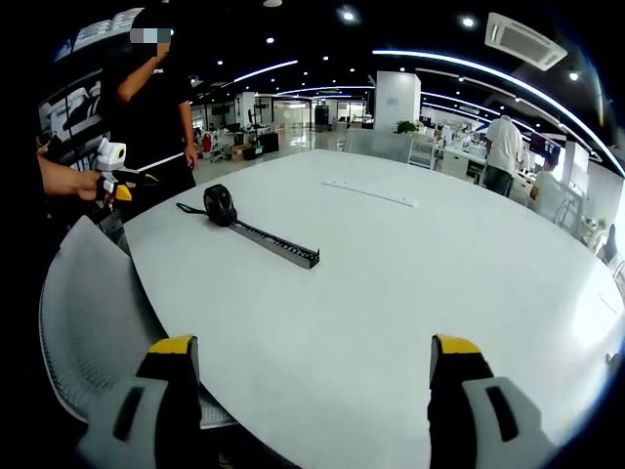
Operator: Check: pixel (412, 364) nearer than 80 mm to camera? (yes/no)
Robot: no
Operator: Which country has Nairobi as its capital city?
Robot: Nairobi is the capital city of Kenya.
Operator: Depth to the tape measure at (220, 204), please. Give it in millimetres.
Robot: 415 mm
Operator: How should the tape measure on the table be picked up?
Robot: By its body, without bending the blade
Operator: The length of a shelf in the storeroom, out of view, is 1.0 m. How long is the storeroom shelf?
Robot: 1.0 m
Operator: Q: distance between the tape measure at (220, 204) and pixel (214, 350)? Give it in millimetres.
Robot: 315 mm
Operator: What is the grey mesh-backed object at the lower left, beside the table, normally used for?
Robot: It is normally used for sitting on.
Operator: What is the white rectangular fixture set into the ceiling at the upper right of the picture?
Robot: An air conditioning unit
